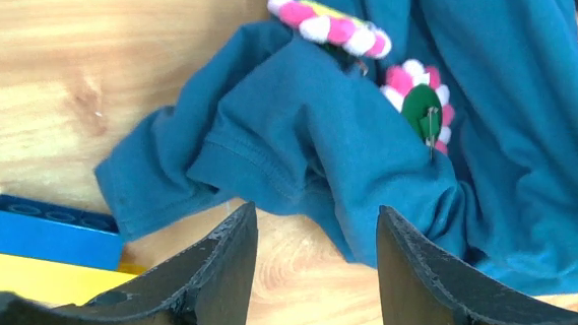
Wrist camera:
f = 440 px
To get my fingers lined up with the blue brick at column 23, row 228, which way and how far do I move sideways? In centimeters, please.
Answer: Left by 13.5 centimeters.
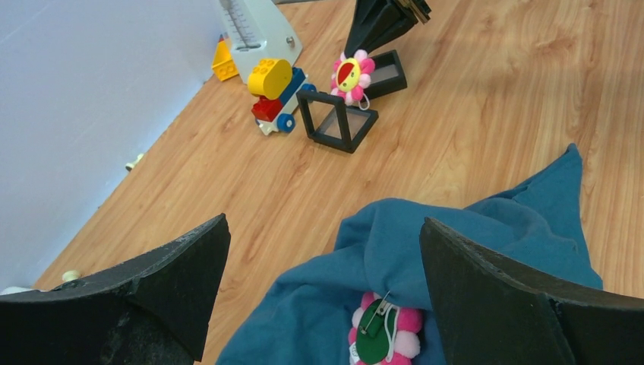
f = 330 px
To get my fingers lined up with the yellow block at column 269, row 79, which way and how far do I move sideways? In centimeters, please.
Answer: Left by 8.0 centimeters.
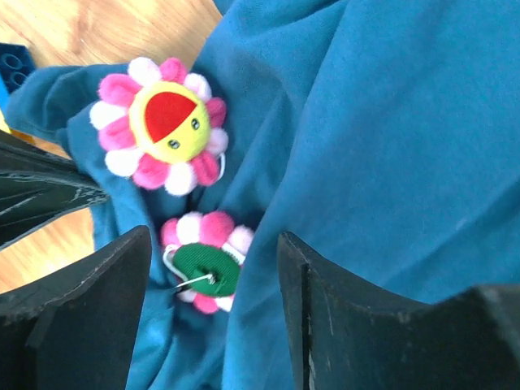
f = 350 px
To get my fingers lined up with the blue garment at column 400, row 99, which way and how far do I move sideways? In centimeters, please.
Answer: Right by 7.2 centimeters.
